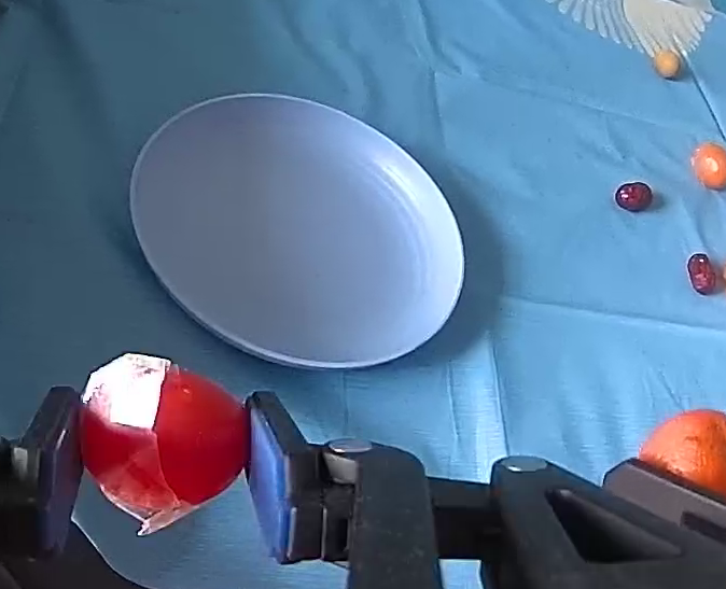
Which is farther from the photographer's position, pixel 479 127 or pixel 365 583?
pixel 479 127

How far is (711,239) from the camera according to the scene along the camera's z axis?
62.1cm

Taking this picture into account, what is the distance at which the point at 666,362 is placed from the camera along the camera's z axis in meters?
0.52

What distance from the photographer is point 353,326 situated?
440 millimetres

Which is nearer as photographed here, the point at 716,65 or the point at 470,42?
the point at 470,42

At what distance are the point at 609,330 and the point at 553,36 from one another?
324 millimetres

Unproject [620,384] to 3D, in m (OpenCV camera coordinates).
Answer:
(0.167, 0.059, 0.494)

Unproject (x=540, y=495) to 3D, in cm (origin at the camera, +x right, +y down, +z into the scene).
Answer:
(2.3, 2.5, 9.8)

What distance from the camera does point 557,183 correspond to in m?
0.59

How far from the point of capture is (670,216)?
618mm

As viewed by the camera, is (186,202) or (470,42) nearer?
(186,202)

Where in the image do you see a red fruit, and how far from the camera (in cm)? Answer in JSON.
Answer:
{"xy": [165, 445], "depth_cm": 13.0}

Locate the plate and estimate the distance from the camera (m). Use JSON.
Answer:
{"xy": [296, 246], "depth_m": 0.464}

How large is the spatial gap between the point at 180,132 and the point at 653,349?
0.34m

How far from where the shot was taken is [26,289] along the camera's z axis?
0.38 metres

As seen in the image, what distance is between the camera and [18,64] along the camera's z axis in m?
0.47

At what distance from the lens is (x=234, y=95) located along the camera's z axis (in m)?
0.53

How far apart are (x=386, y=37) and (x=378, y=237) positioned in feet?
0.73

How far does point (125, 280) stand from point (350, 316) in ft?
0.41
